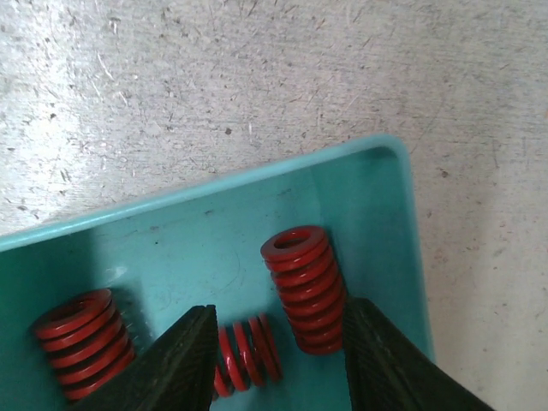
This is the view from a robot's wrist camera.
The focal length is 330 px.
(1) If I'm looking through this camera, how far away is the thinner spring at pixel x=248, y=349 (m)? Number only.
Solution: 0.144
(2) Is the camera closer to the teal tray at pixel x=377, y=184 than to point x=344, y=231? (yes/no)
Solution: yes
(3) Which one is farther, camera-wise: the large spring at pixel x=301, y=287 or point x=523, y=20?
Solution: point x=523, y=20
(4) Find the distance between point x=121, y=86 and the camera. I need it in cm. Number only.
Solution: 13.3
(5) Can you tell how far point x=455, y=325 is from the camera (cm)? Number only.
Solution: 18.9
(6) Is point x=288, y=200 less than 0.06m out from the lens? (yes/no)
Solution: no
